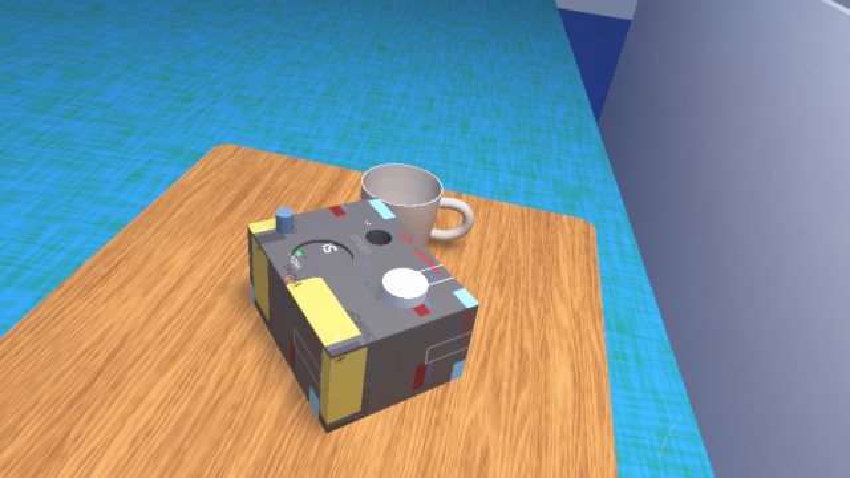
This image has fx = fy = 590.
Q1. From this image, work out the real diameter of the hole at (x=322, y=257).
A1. 0.042 m.

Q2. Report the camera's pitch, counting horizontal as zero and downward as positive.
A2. 35°.

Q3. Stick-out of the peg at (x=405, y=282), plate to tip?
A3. 0.009 m.

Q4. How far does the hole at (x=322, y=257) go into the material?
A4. 0.003 m.

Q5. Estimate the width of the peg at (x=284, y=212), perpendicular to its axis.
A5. 0.012 m.

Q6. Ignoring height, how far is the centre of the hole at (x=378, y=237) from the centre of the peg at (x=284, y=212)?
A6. 0.066 m.

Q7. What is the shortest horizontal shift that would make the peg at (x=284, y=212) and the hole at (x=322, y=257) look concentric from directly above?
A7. 0.041 m.

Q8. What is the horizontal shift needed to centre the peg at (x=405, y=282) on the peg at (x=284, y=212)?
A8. 0.102 m.

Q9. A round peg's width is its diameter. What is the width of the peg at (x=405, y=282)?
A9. 0.029 m.

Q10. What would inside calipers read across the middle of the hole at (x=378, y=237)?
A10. 0.019 m.

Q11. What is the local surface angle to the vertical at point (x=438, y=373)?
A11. 0°.

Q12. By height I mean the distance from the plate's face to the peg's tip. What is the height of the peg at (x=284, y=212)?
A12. 0.014 m.

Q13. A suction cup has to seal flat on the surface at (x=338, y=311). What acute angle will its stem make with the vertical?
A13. 0°.

